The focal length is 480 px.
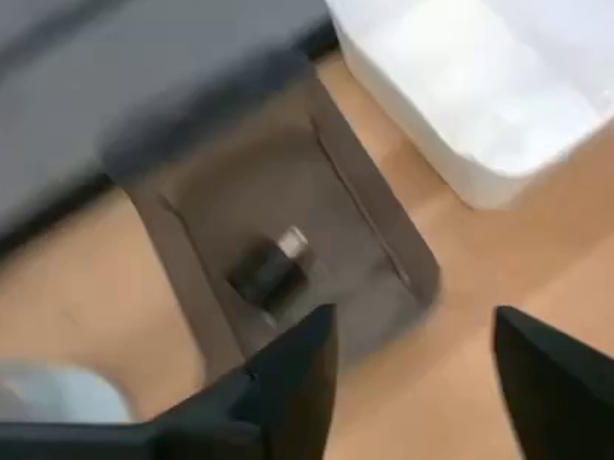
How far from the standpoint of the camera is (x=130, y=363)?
13.14 inches

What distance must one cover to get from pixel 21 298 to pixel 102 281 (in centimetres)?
5.7

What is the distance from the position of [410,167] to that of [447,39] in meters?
0.113

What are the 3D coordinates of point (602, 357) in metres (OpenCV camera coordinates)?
(0.048, 0.021, 0.073)

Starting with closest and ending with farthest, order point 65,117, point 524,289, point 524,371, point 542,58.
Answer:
point 524,371 < point 524,289 < point 542,58 < point 65,117

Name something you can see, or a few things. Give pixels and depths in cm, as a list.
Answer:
- grey bin (281, 225): 34.9 cm

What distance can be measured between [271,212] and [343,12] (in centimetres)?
14.6

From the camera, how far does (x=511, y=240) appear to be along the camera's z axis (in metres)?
0.317

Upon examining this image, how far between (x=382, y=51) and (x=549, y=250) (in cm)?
19.8

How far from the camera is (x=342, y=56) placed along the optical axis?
0.387m

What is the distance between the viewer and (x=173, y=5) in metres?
1.554

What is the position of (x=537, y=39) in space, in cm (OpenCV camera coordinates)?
(17.3, -14.3, 34.4)

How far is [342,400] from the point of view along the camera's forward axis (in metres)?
0.303

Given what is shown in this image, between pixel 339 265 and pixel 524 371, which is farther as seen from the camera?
pixel 339 265

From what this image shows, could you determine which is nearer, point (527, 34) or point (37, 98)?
point (527, 34)

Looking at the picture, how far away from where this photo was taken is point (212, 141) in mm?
365

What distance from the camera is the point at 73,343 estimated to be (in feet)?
1.127

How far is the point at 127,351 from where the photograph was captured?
0.337 meters
